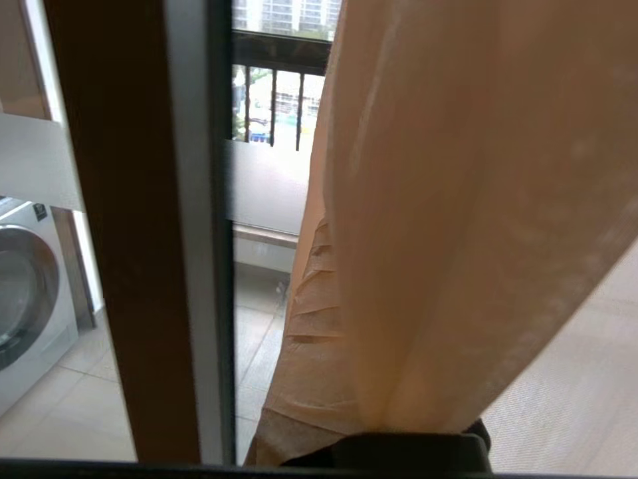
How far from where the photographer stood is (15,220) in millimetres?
1224

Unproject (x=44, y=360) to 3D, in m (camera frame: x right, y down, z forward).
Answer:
(-0.955, 0.420, 1.467)

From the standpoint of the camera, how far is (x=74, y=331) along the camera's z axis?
1574mm

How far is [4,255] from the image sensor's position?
121.3cm

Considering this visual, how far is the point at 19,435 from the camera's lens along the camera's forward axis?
1.338 metres

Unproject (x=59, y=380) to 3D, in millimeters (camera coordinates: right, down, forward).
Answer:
(-921, 503, 1499)

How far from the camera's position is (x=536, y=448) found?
1299mm

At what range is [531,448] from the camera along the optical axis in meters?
1.291

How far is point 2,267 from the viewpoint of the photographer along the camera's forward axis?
1.220 m

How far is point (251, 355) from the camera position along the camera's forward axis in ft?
5.167

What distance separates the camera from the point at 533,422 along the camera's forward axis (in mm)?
1340

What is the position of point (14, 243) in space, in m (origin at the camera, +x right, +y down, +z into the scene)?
(-0.889, 0.011, 1.235)
